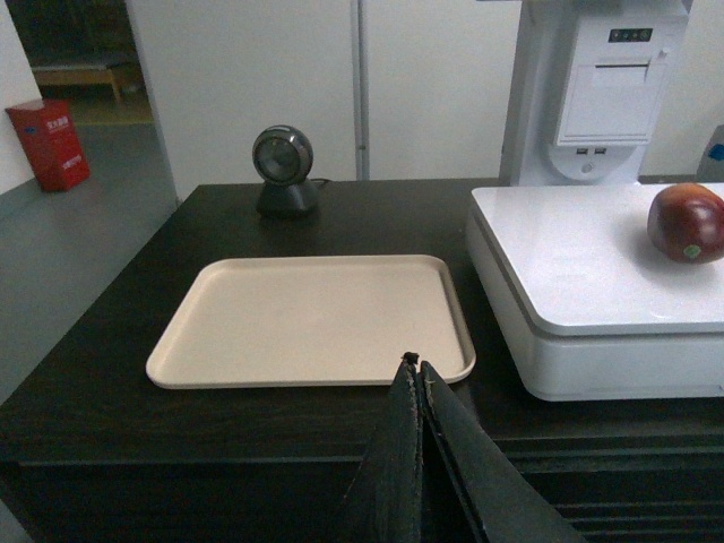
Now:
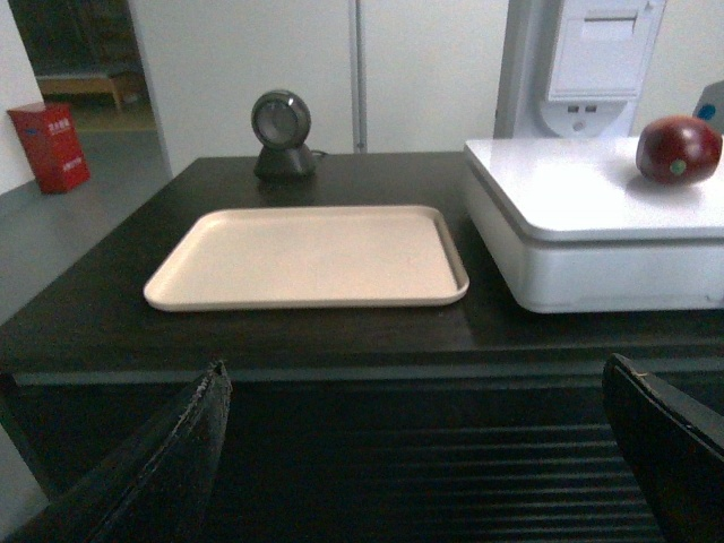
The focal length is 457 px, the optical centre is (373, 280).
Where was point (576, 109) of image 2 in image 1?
[585, 151]
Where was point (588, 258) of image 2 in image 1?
[598, 352]
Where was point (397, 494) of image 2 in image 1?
out of view
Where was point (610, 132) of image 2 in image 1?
[619, 173]
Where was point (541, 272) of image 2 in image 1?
[549, 363]
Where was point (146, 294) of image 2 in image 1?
[148, 369]
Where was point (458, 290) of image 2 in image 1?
[465, 367]
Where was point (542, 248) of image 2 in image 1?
[551, 340]
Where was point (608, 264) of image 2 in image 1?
[618, 357]
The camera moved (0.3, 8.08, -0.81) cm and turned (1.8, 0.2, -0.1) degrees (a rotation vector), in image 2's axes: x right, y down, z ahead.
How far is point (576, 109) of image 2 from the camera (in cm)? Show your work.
Same point in image 1: (585, 151)
Lens distortion: small
Corrected for the turn = (585, 151) rotated by (-1.8, -0.2, 0.1) degrees = (582, 167)
Disparity in y = 167 - 109 = 58 px
Pixels from centre = 167 - 280 = -113 px
Depth = (focal length * move down - pixels from centre * move ahead) / disparity = (457 * 8.08 - (-113) * (-0.81)) / 58 = (3692.56 - 91.53) / 58 = 3601.03 / 58 = 62.1 cm
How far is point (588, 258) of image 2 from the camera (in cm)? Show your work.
Same point in image 1: (598, 352)
Lens distortion: small
Corrected for the turn = (598, 352) rotated by (-1.8, -0.2, 0.1) degrees = (597, 367)
Disparity in y = 367 - 258 = 109 px
Pixels from centre = 367 - 280 = 87 px
Depth = (focal length * move down - pixels from centre * move ahead) / disparity = (457 * 8.08 - 87 * (-0.81)) / 109 = (3692.56 - (-70.47)) / 109 = 3763.03 / 109 = 34.5 cm
